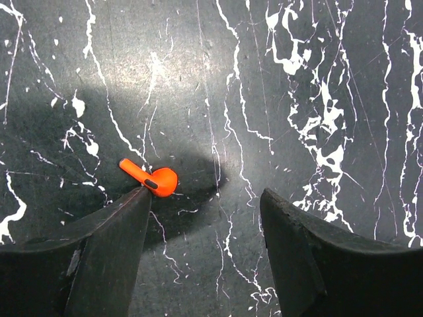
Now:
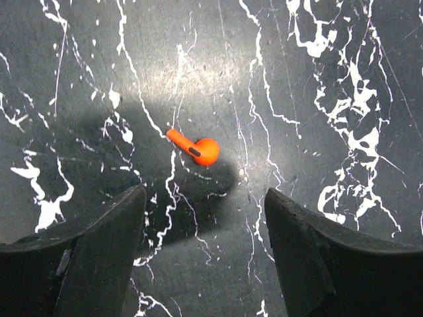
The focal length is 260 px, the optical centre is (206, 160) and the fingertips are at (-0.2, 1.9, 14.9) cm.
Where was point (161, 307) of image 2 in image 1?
out of view
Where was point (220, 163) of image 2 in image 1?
[192, 179]
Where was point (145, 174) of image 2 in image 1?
[111, 189]
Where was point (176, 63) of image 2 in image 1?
[150, 72]
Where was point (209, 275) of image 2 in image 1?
[176, 294]
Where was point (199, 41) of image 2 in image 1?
[176, 50]
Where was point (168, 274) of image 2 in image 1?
[133, 295]
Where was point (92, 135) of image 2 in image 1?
[51, 146]
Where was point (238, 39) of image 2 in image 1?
[216, 51]
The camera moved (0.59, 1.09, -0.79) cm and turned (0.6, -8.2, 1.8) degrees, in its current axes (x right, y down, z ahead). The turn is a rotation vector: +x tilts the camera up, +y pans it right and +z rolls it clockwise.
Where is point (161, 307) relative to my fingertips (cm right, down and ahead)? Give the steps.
In image 1: out of view, so can't triangulate
Estimated depth ≈ 17.6 cm
Right of the camera ≈ -3.1 cm
Down from the camera ≈ 10.1 cm
From the fingertips = (right, down, depth) − fingertips = (-3.1, 10.1, 17.6) − (-0.2, 1.9, 14.9) = (-2.9, 8.2, 2.7) cm
Between the fingers? no
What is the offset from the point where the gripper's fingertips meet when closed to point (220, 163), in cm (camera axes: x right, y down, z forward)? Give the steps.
In image 1: (192, 179)
Lens distortion: small
Corrected for the turn = (192, 179) rotated by (-0.6, 8.2, -1.8) degrees = (230, 182)
Shift in y = 182 − 163 = 19 px
Pixels from centre = 182 − 160 = 22 px
Depth = (focal length × move down − pixels from centre × move ahead) / shift = (260 × 1.09 − 22 × (-0.79)) / 19 = (283.4 − (-17.38)) / 19 = 300.78 / 19 = 15.8 cm
Right of the camera = (x − centre x) × depth / focal length = (220 − 206) × 15.8 / 260 = 0.9 cm
Down from the camera = (y − centre y) × depth / focal length = (163 − 160) × 15.8 / 260 = 0.2 cm
From the fingertips = (right, down, depth) − fingertips = (0.9, 0.2, 15.8) − (-0.2, 1.9, 14.9) = (1.1, -1.7, 0.9) cm
Between the fingers? no
